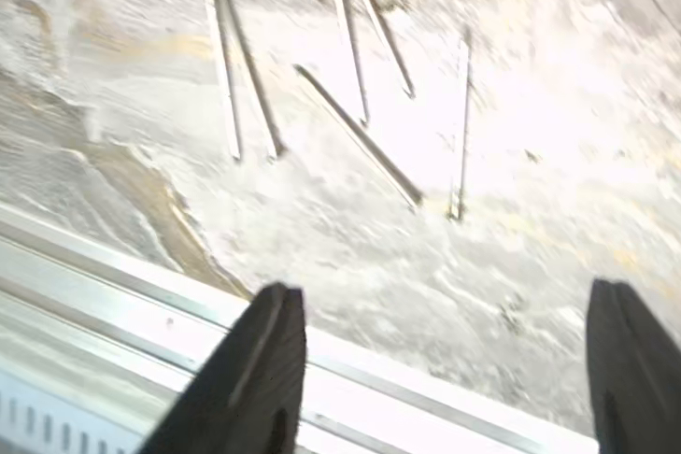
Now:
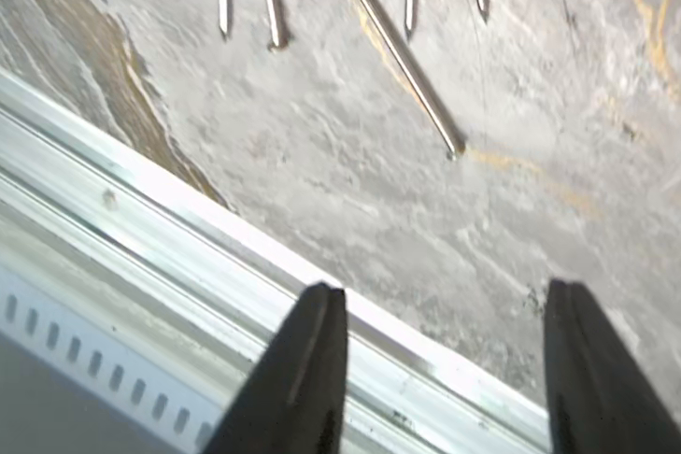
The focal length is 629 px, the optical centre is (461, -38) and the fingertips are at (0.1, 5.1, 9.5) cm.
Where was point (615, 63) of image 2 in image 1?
[507, 108]
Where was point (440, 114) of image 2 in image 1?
[399, 180]
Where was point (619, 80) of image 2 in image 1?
[514, 120]
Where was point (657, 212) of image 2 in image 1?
[570, 215]
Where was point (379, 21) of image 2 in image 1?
[342, 120]
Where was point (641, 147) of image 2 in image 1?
[543, 166]
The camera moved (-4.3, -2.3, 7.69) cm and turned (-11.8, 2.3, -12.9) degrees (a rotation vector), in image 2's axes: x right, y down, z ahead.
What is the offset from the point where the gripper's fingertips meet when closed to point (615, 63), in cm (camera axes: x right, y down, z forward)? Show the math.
Same point in image 1: (507, 108)
Lens distortion: small
With the camera's turn undone = (507, 108) rotated by (11.8, -2.3, 12.9) degrees = (462, -20)
Shift in x = 462 - 615 = -153 px
Pixels from centre = 462 - 461 = 1 px
Depth = (focal length · move right - pixels from centre · move ahead) / shift = (629 · (-4.3) - 1 · 7.69) / (-153) = (-2704.7 - 7.69) / (-153) = -2712.39 / (-153) = 17.7 cm
Right of the camera = (x - centre x) · depth / focal length = (615 - 461) · 17.7 / 629 = 4.3 cm
Down from the camera = (y - centre y) · depth / focal length = (63 - (-38)) · 17.7 / 629 = 2.8 cm
Offset = (right, down, depth) - fingertips = (4.3, 2.8, 17.7) - (0.1, 5.1, 9.5) = (4.2, -2.3, 8.2) cm
Between the fingers? no
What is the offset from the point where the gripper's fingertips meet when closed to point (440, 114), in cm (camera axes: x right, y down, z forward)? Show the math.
Same point in image 1: (399, 180)
Lens distortion: small
With the camera's turn undone = (399, 180) rotated by (11.8, -2.3, 12.9) degrees = (346, 24)
Shift in x = 346 - 440 = -94 px
Pixels from centre = 346 - 461 = -115 px
Depth = (focal length · move right - pixels from centre · move ahead) / shift = (629 · (-4.3) - (-115) · 7.69) / (-94) = (-2704.7 - (-884.35)) / (-94) = -1820.35 / (-94) = 19.4 cm
Right of the camera ≈ -0.6 cm
Down from the camera ≈ 4.4 cm
Offset = (right, down, depth) - fingertips = (-0.6, 4.4, 19.4) - (0.1, 5.1, 9.5) = (-0.7, -0.7, 9.9) cm
Between the fingers? no
